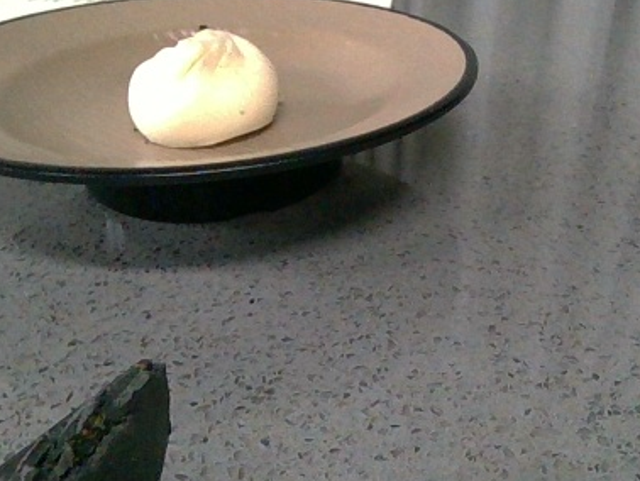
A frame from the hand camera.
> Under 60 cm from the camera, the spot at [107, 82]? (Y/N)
Y.
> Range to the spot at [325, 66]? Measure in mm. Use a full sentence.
Looking through the camera, the spot at [325, 66] is about 331 mm away.
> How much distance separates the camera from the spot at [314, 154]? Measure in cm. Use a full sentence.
The range from the camera to the spot at [314, 154] is 19.9 cm.
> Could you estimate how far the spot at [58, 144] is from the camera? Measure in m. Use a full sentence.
The estimated depth of the spot at [58, 144] from the camera is 0.268 m.
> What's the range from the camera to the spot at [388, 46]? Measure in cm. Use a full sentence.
Measured from the camera, the spot at [388, 46] is 31.9 cm away.
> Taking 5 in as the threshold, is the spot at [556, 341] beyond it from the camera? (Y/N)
Y.
